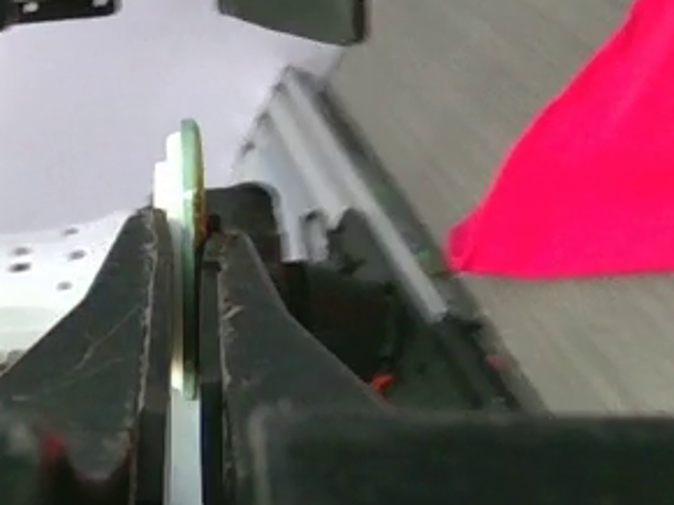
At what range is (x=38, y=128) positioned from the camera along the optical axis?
30.67 inches

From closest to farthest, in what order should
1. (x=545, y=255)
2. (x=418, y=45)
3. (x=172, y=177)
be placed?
1. (x=172, y=177)
2. (x=545, y=255)
3. (x=418, y=45)

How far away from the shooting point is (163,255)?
0.125m

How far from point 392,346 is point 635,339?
152mm

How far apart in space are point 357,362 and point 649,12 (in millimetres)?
230

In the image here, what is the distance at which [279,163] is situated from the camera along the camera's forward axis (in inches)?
30.58

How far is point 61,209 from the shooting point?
2.714ft

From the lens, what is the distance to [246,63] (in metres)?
0.805

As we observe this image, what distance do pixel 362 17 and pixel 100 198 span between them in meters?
0.664

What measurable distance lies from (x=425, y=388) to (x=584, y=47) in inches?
7.43

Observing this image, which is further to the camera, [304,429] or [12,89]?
[12,89]

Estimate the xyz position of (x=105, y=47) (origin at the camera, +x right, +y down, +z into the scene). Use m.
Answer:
(-0.182, -0.160, 0.759)

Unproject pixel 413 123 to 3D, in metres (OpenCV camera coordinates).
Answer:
(0.046, -0.081, 0.627)

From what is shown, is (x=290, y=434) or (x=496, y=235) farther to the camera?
(x=496, y=235)

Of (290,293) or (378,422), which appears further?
(290,293)

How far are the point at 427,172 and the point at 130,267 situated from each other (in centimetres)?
48.8

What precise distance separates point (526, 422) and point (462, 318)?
0.499 metres

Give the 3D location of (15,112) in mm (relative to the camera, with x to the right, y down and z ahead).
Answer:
(-256, -111, 766)

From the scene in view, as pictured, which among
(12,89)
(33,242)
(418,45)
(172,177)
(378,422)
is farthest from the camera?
(12,89)

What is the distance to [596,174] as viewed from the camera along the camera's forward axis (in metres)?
0.440

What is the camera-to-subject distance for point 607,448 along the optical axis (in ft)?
0.120

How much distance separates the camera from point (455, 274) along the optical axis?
0.545 metres

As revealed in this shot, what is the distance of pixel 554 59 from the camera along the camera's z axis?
0.521 meters
